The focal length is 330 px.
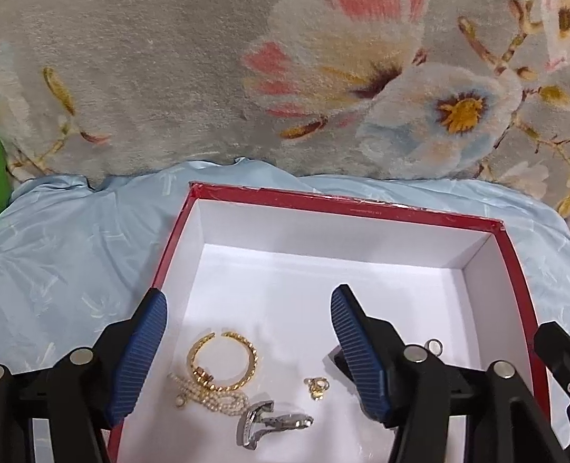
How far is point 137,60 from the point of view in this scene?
26.8cm

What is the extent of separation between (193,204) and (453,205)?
34.5 cm

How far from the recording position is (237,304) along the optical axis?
0.312 meters

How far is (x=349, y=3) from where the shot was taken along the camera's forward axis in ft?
0.746

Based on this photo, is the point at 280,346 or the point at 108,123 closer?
the point at 280,346

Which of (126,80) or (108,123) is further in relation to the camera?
(108,123)

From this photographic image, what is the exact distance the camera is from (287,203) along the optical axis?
0.974 ft

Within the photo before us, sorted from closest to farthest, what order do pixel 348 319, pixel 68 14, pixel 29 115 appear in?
1. pixel 348 319
2. pixel 68 14
3. pixel 29 115

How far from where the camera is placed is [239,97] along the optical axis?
322mm

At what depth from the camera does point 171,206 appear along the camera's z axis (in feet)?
1.174

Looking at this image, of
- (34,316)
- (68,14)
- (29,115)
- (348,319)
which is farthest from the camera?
(29,115)

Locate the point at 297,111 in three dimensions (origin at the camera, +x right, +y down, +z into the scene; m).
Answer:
(0.015, -0.130, 0.337)

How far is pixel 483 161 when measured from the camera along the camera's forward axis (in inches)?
16.59

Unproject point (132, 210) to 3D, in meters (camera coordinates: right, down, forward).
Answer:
(-0.183, -0.024, 0.359)

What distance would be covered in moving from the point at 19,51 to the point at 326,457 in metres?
0.510

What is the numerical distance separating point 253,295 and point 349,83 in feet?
0.778

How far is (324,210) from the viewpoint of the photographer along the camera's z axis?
0.983 ft

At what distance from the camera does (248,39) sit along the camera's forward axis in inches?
10.24

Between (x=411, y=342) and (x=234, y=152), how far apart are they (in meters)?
0.302

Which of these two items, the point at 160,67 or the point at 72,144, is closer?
the point at 160,67

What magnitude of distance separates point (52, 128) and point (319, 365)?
419 mm

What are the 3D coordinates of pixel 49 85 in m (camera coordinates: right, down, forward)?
(-0.267, -0.165, 0.271)

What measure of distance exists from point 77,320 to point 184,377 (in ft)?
0.437
